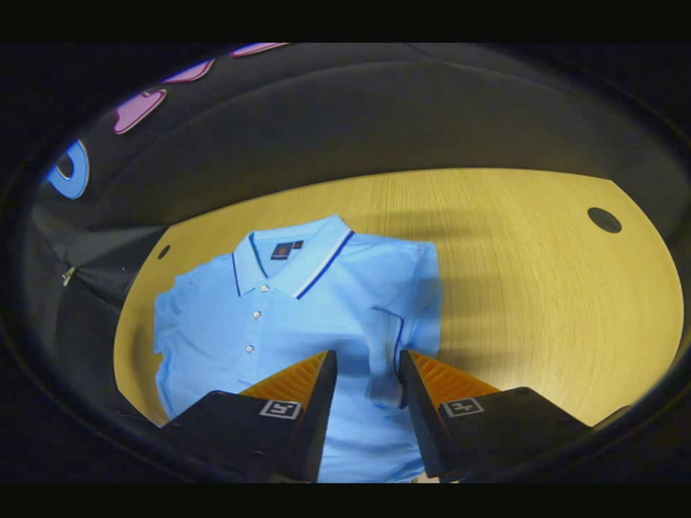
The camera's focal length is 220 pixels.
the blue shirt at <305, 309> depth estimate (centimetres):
21.8
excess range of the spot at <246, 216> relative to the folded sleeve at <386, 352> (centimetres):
21.1
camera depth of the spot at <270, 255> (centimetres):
27.7
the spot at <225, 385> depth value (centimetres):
18.4
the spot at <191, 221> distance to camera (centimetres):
47.3
